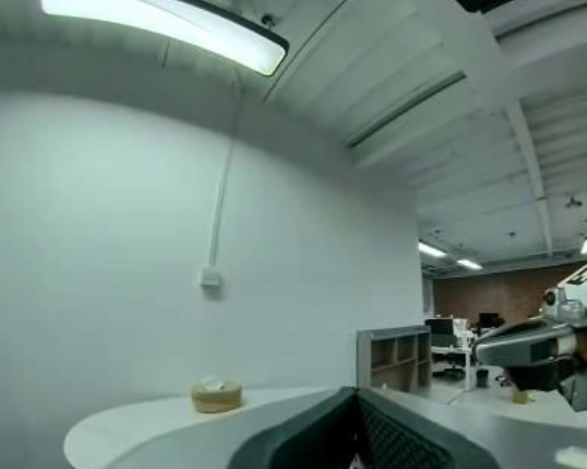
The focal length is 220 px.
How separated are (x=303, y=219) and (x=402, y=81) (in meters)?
1.208

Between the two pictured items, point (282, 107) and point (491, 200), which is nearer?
point (282, 107)

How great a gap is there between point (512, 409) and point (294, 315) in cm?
353.9

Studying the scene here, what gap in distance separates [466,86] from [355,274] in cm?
163.0

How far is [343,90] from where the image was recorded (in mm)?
1574

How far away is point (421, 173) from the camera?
2374 mm

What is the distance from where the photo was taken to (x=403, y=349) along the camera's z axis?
1721mm

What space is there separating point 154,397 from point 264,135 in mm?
1730

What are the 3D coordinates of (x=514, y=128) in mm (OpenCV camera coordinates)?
(1592, -934, 1193)

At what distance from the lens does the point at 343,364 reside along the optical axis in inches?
57.26

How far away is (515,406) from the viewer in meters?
1.623

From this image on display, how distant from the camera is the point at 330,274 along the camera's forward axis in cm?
162.0

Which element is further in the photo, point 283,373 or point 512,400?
point 512,400

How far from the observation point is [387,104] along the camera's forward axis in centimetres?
160.3

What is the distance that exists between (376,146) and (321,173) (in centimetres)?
56.7

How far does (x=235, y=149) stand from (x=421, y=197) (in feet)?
8.255

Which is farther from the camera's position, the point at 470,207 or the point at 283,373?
the point at 470,207

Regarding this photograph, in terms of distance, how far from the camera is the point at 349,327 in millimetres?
1581

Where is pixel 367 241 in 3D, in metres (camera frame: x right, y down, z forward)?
(0.647, 0.053, 1.926)

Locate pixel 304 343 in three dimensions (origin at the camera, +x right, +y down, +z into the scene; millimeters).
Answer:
(52, 709, 1370)

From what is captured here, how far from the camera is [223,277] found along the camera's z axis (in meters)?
1.266
